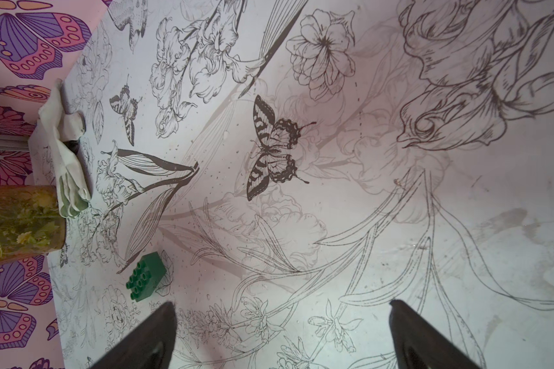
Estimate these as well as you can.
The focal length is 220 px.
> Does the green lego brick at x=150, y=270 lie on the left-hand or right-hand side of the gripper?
left
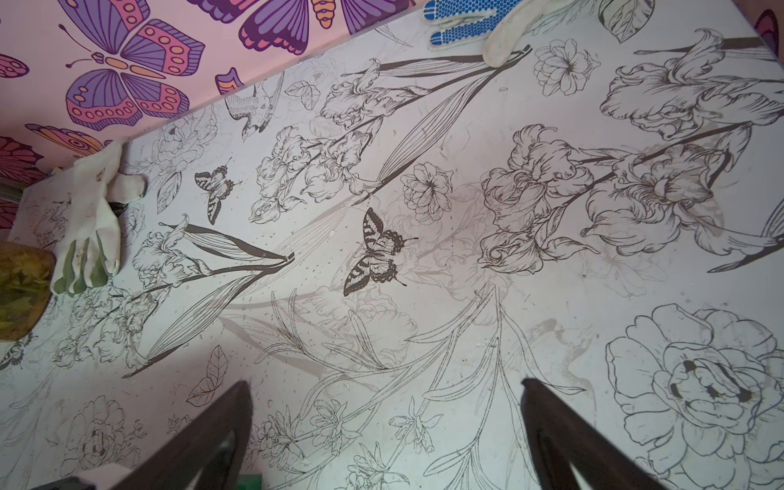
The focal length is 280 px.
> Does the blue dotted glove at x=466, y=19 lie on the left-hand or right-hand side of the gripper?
right
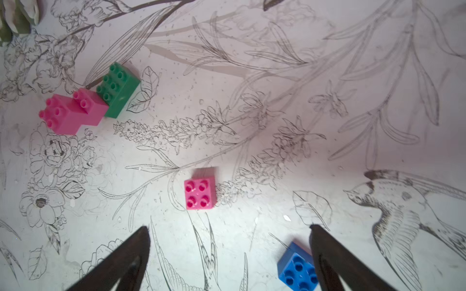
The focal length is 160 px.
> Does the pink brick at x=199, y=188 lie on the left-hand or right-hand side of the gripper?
left
